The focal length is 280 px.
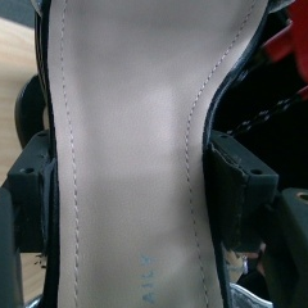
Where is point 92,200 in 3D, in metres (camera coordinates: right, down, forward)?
(-0.019, 0.014, 0.084)

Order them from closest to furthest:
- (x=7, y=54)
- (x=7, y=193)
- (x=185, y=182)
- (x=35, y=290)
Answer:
(x=7, y=193) → (x=185, y=182) → (x=35, y=290) → (x=7, y=54)

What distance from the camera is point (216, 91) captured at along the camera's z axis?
9.7 centimetres

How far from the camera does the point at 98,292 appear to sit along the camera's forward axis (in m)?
0.08

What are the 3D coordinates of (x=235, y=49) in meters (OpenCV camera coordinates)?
(0.028, -0.036, 0.101)

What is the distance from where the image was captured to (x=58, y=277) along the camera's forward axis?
0.08 m

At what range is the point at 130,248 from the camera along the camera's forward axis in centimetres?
8.3

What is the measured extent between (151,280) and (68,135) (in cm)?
5.1

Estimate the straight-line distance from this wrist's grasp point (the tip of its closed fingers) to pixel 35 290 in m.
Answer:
0.24

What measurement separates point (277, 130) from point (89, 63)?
1319mm

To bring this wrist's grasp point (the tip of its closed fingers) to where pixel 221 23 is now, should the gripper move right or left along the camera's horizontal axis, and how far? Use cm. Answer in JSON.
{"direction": "right", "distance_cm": 3.0}

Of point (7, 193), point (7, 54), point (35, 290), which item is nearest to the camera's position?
point (7, 193)

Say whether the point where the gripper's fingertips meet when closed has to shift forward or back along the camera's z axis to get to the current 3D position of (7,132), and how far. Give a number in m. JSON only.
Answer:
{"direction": "forward", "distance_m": 0.224}

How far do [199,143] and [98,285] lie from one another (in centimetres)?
5.4

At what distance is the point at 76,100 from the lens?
90 mm

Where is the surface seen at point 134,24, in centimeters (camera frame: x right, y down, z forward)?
(-0.7, -4.4, 9.5)

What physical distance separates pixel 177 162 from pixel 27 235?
0.05 meters

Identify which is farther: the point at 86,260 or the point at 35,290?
the point at 35,290

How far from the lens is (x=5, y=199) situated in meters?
0.07

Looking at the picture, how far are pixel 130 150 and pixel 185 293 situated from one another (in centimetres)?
4.5

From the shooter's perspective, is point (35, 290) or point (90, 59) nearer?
point (90, 59)

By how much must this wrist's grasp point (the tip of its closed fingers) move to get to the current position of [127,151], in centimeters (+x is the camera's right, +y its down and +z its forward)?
(-0.1, -0.8, -2.5)

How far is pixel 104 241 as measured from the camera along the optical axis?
8.2 centimetres

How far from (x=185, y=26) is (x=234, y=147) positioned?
0.04 metres

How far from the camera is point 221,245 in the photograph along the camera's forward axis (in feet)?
0.29

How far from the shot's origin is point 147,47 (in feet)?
0.32
